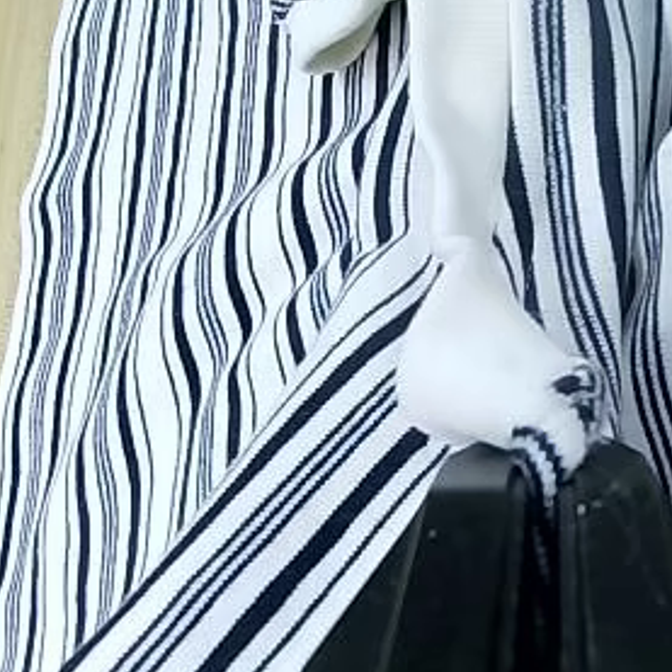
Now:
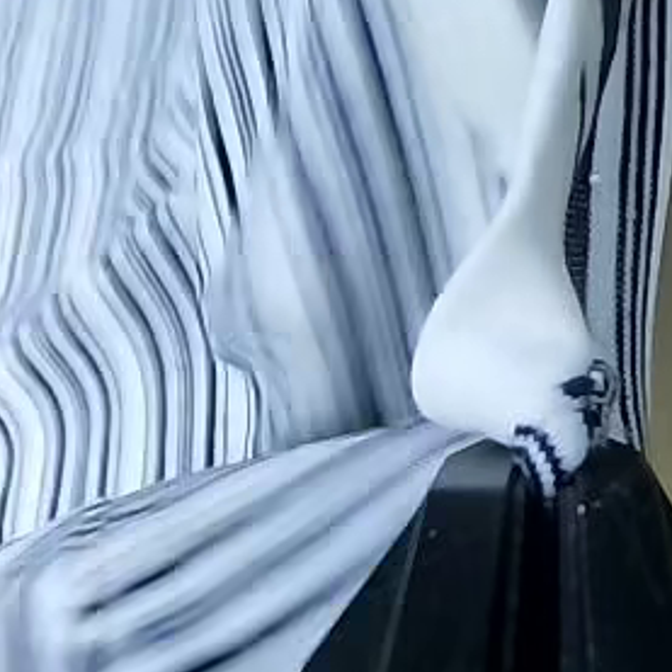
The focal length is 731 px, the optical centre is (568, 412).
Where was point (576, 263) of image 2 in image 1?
moved
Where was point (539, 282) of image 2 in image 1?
moved
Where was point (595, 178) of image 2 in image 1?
moved
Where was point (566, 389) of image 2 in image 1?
moved
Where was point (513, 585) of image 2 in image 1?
on the gripper
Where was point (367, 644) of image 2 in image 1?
on the gripper
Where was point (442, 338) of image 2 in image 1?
moved
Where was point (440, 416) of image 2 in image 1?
moved
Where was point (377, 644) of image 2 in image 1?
on the gripper
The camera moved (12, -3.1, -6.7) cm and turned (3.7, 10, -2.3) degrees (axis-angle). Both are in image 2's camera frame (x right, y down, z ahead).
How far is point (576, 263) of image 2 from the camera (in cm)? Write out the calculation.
Same point in image 1: it moved, so can't triangulate
Estimated depth: about 9.8 cm
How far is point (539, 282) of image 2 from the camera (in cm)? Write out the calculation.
Same point in image 1: it moved, so can't triangulate
Estimated depth: about 9.5 cm
